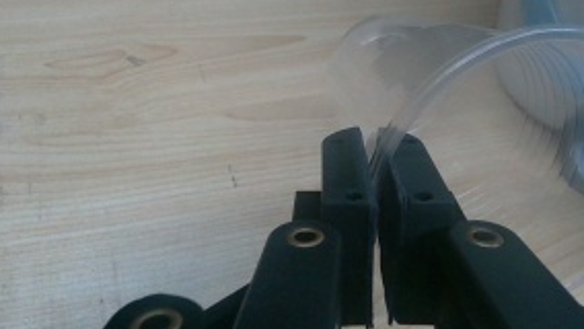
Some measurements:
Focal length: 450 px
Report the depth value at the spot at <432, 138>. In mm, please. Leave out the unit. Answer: 222
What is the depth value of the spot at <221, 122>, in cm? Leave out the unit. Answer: 21.5
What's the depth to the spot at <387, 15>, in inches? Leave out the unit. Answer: 11.0
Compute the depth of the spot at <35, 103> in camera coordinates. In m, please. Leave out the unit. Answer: 0.210
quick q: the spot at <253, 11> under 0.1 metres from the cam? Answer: no
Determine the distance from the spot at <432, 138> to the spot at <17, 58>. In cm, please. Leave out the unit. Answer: 20.8
